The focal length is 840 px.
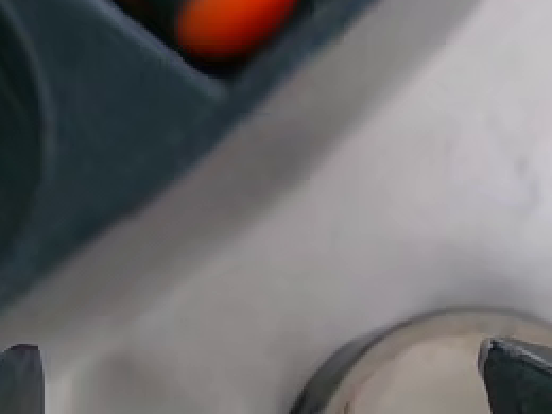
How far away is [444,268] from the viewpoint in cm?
13.0

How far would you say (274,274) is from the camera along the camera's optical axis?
125mm

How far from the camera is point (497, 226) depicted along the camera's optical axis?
5.25 inches

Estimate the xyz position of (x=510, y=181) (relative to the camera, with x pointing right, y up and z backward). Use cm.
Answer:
(3.6, 0.4, -13.6)

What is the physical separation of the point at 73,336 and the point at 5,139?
0.030 m

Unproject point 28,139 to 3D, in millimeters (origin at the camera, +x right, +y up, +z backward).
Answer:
(-31, 9, -105)

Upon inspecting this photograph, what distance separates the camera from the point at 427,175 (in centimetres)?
13.3

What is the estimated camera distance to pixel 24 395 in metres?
0.091

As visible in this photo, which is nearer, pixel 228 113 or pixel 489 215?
pixel 228 113

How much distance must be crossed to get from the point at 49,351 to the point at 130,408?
0.014 metres

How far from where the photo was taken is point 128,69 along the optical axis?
10.8 cm

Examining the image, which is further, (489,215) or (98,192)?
(489,215)

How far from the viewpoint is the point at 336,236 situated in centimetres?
12.8

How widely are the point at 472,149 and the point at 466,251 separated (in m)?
0.016

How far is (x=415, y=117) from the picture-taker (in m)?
0.135

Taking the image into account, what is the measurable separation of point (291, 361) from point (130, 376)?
0.024m

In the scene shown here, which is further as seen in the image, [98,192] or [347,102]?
[347,102]

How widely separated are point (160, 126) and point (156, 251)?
23 millimetres

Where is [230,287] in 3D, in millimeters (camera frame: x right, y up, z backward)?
(-7, -12, -124)

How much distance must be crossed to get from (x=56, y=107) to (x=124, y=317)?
1.27 inches

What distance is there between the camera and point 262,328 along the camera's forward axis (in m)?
0.124
